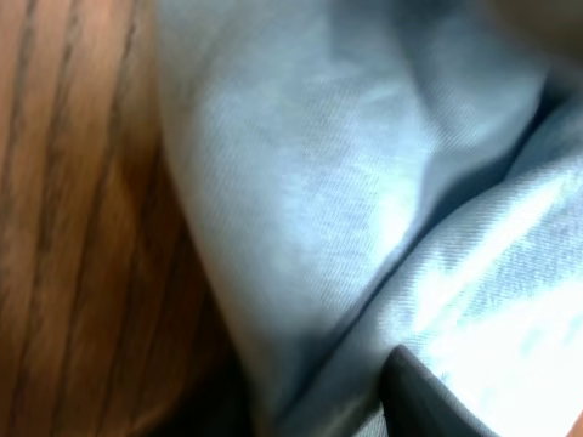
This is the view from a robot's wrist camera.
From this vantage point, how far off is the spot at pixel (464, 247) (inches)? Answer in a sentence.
In camera coordinates, the spot at pixel (464, 247) has a depth of 3.5 inches.
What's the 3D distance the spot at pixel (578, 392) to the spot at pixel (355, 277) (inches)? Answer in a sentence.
The distance from the spot at pixel (578, 392) to the spot at pixel (355, 277) is 4.3 inches.
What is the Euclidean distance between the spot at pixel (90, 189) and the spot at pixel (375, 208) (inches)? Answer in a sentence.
The Euclidean distance from the spot at pixel (90, 189) to the spot at pixel (375, 208) measures 2.3 inches.
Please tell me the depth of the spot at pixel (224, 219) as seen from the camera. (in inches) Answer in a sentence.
The spot at pixel (224, 219) lies at roughly 3.1 inches from the camera.
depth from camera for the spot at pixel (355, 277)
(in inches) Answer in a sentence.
The spot at pixel (355, 277) is at a depth of 3.4 inches.
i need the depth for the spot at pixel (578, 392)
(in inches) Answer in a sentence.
The camera sees the spot at pixel (578, 392) at a depth of 5.1 inches.
